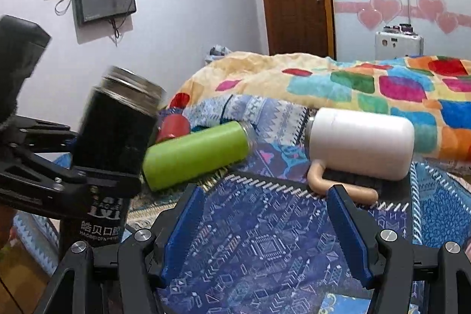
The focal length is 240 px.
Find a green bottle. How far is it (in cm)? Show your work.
Position in the image: (195, 153)
Edges: (187, 134), (202, 176)
Apparent size = √((202 - 187)² + (176 - 134)²) = 45 px
Real size ≈ 6.4 cm
Depth = focal length · real size / apparent size = 240 · 6.4 / 45 = 34.1 cm
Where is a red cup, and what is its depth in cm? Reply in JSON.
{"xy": [172, 124], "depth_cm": 39.7}
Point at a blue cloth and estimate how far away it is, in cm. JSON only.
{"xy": [271, 244], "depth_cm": 21.8}
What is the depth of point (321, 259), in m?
0.195
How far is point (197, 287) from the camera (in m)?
0.174
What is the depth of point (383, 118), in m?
0.265
